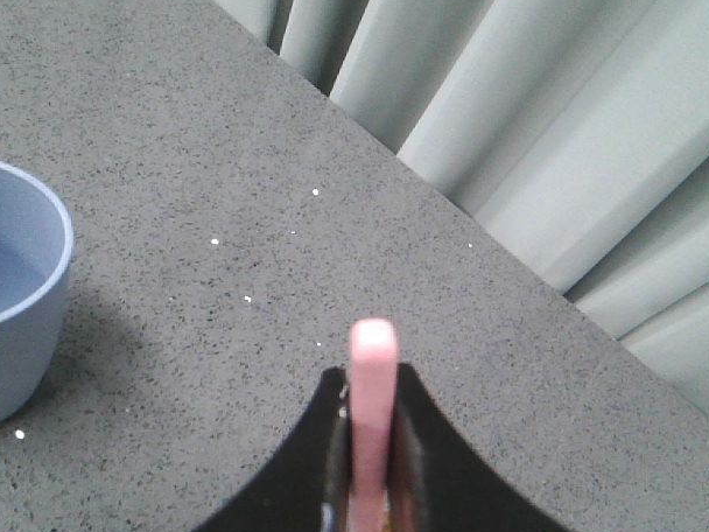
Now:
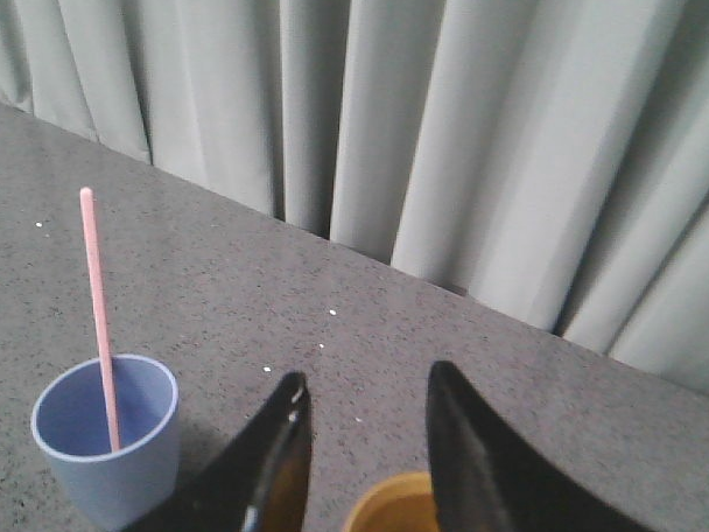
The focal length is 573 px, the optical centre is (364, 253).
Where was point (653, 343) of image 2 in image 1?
[685, 347]
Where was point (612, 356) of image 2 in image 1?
[627, 346]
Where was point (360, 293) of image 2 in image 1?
[355, 179]
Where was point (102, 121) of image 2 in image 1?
out of view
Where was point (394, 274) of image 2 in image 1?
[400, 169]
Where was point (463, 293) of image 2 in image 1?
[473, 217]
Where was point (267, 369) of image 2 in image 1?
[215, 241]
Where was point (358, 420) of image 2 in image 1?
[319, 345]
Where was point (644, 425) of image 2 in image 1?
[645, 438]
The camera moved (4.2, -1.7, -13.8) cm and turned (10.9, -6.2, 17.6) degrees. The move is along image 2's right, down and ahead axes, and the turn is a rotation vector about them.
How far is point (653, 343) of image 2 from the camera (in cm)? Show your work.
Same point in image 1: (685, 347)
Lens distortion: small
With the camera's turn undone = (685, 347) rotated by (-10.9, 6.2, -17.6) degrees = (818, 348)
Parallax in x = 818 - 653 = 165 px
Pixels from centre = 818 - 364 = 454 px
Depth = (focal length * move right - pixels from centre * move ahead) / parallax = (573 * 4.2 - 454 * (-13.8)) / 165 = (2406.6 - (-6265.2)) / 165 = 8671.8 / 165 = 52.6 cm
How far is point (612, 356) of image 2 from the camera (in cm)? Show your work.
Same point in image 1: (627, 346)
Lens distortion: small
With the camera's turn undone = (627, 346) rotated by (-10.9, 6.2, -17.6) degrees = (753, 366)
Parallax in x = 753 - 612 = 141 px
Pixels from centre = 753 - 364 = 389 px
Depth = (focal length * move right - pixels from centre * move ahead) / parallax = (573 * 4.2 - 389 * (-13.8)) / 141 = (2406.6 - (-5368.2)) / 141 = 7774.8 / 141 = 55.1 cm
